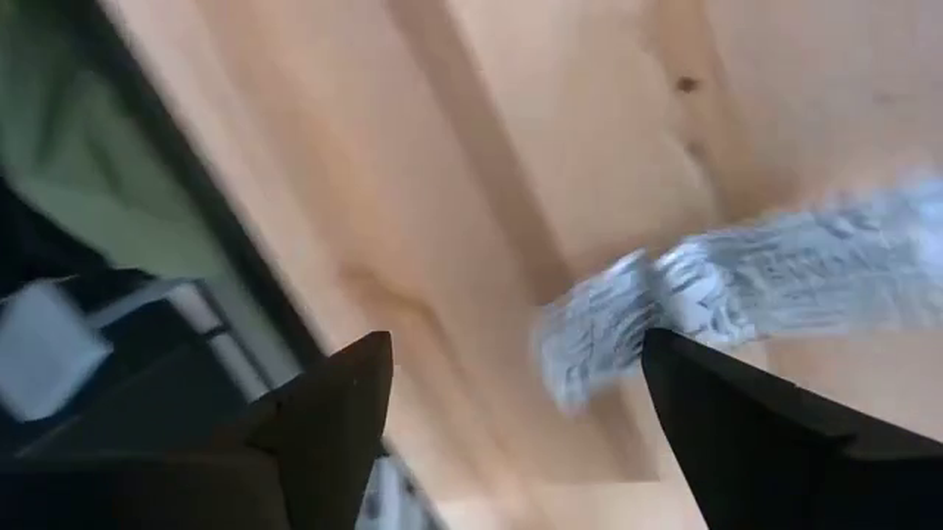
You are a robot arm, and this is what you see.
### Which horizontal and vertical shift centers the end effector on the white sachet at (722, 287)? Reply in plain English.
3.9 cm right and 1.7 cm up, then it's aligned.

